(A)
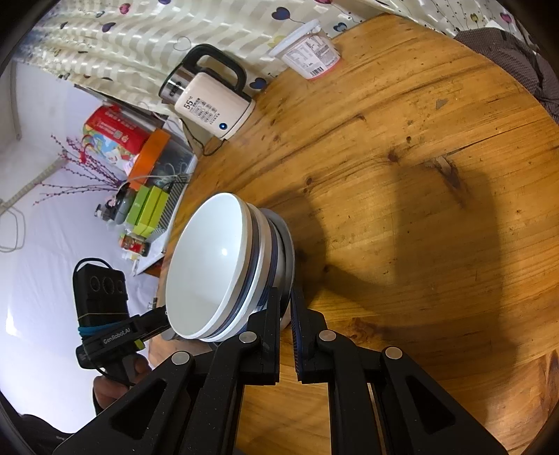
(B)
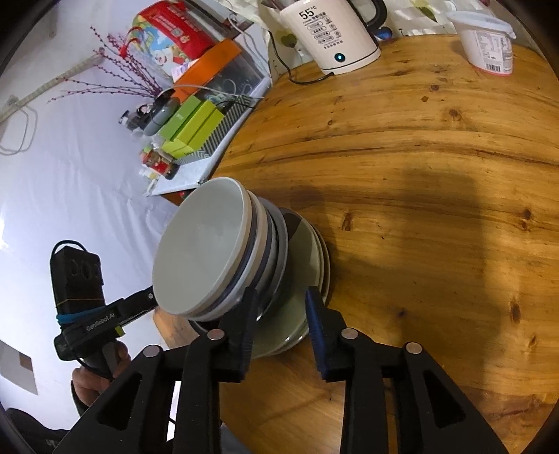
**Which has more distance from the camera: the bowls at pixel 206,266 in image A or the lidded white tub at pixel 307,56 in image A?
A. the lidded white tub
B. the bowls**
A

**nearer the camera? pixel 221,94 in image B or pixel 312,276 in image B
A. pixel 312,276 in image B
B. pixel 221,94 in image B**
A

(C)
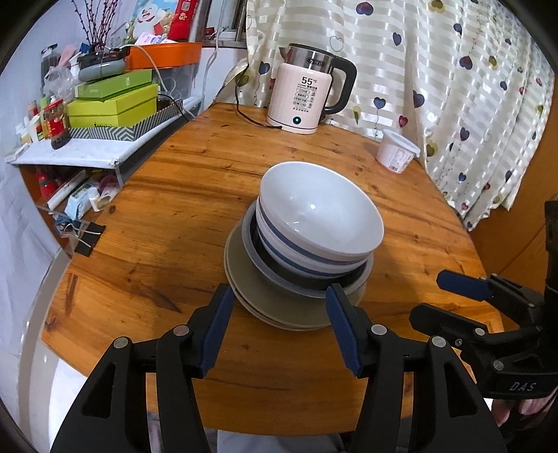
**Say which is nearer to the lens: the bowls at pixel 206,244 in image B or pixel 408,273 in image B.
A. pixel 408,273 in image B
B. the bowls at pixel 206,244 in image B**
A

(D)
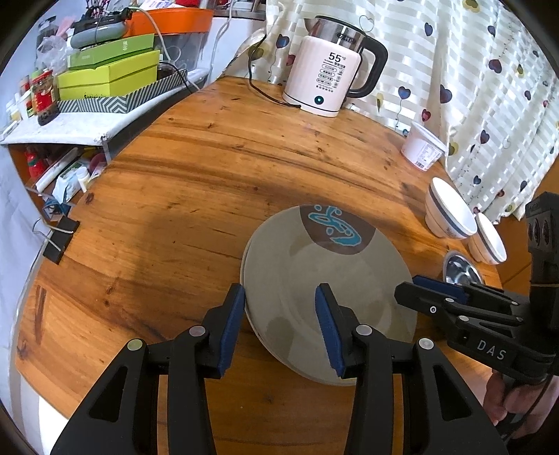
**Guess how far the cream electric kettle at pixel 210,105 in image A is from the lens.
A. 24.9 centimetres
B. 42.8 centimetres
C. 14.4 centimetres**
B

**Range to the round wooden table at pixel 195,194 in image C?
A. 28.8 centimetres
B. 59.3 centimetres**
A

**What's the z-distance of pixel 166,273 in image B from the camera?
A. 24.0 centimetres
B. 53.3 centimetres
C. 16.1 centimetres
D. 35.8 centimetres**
C

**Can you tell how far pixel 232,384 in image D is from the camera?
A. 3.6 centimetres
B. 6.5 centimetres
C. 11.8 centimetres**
C

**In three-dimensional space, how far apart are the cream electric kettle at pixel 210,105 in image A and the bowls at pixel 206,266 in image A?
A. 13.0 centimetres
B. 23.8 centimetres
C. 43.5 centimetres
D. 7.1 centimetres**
C

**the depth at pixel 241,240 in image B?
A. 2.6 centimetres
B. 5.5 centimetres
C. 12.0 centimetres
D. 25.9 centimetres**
C

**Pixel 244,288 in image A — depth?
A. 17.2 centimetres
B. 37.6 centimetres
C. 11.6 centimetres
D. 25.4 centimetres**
C

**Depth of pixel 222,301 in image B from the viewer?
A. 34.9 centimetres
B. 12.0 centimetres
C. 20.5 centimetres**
B

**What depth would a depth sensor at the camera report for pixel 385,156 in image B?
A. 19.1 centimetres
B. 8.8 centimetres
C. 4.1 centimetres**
A

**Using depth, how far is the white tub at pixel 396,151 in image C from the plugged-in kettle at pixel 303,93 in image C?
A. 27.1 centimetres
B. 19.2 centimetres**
A

